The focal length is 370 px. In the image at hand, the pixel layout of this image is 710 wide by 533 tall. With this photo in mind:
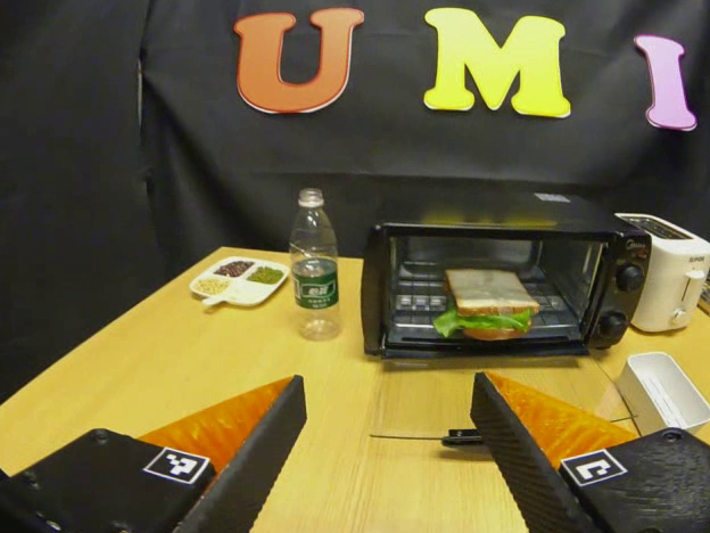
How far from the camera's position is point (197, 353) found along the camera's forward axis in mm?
436

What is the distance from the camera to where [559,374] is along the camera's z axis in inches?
14.47

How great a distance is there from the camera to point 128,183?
2.391 feet

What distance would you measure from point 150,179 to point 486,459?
918 millimetres

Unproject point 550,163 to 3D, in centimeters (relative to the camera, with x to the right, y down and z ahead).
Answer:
(42.8, -25.1, 68.6)

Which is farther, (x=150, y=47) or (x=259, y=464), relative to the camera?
(x=150, y=47)

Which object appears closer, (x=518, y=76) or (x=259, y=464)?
(x=259, y=464)

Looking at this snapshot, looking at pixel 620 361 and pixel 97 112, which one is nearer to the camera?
pixel 620 361

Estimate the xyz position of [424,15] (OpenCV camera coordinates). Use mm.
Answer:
(139, -625, 611)

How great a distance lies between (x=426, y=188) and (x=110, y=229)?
0.743 meters

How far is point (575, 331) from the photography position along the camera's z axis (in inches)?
14.89

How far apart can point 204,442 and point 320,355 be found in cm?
36.0

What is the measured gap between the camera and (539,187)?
2.324 feet

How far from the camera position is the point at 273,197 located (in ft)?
2.623

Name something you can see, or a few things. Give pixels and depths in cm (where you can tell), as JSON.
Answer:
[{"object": "empty white dish", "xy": [665, 390], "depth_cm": 27.1}, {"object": "white toaster", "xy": [671, 270], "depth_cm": 34.9}, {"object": "snack plate", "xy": [238, 279], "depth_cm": 61.6}, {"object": "black electric oven", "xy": [509, 247]}, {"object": "water bottle", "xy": [314, 264]}]

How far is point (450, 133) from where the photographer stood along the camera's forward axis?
0.708 meters

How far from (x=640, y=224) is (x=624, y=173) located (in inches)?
11.95

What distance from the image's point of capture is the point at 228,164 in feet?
2.558
